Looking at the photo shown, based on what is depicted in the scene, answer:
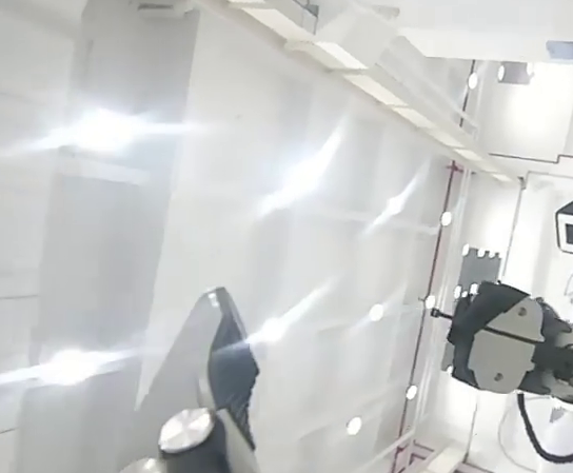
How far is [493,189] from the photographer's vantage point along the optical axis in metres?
8.209

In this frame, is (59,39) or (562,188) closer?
(59,39)

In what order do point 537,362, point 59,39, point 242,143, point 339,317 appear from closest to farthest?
point 537,362, point 59,39, point 242,143, point 339,317

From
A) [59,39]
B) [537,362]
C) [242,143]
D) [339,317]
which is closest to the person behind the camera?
[537,362]

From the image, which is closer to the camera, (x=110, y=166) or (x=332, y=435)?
(x=110, y=166)

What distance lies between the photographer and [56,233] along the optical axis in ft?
20.220

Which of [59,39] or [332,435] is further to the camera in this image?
[332,435]

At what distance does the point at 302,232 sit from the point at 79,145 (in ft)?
8.866

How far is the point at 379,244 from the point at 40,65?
480.9 centimetres

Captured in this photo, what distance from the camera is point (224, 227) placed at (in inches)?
264.74

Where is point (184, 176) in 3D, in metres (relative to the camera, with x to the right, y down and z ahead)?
(-1.078, -0.699, 6.439)

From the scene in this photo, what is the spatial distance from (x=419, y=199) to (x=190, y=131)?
4125 mm

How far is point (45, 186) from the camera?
19.646ft

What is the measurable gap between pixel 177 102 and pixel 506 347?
650.9 cm

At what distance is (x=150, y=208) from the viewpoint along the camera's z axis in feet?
21.062

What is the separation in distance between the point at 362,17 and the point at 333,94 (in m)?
1.666

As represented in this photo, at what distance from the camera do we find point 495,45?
5.264 metres

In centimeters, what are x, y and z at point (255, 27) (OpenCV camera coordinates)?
(-28.7, -261.6, 654.8)

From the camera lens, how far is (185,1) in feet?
20.941

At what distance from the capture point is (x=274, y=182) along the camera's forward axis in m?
7.053

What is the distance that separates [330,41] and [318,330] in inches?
156.93

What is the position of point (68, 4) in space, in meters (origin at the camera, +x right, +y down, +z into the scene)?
(-1.871, -2.182, 5.605)

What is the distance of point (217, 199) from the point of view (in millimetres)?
6649
